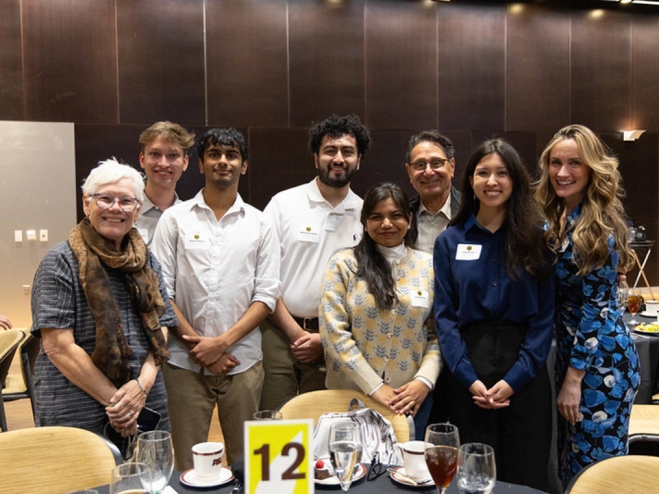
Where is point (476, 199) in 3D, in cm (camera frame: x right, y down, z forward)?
(62, -20, 263)

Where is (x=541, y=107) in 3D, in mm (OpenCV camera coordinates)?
(2877, -1891, 8453)

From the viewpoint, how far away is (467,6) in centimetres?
815

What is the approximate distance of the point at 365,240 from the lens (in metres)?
2.72

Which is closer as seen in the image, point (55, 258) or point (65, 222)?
point (55, 258)

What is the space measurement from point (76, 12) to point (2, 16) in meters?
0.76

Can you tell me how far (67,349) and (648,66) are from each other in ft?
30.0

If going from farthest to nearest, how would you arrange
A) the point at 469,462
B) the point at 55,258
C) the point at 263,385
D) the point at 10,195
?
the point at 10,195, the point at 263,385, the point at 55,258, the point at 469,462

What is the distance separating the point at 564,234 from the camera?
251 centimetres

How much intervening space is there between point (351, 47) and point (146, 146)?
16.0 ft

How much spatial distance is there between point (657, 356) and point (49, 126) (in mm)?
6186

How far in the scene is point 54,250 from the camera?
7.21ft

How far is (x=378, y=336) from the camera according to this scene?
2608 mm

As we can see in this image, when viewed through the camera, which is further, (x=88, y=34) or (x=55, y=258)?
(x=88, y=34)

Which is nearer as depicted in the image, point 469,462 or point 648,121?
point 469,462

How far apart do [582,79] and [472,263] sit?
23.6 ft

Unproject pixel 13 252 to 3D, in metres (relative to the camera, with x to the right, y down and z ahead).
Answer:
(-3.37, 0.06, 6.67)

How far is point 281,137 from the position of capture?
7.51m

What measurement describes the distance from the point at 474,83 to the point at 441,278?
6.25 meters

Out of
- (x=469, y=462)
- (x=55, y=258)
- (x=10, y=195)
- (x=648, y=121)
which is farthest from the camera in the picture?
(x=648, y=121)

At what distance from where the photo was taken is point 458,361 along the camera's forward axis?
2.46 m

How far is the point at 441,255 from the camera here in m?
2.59

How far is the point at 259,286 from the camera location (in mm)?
2937
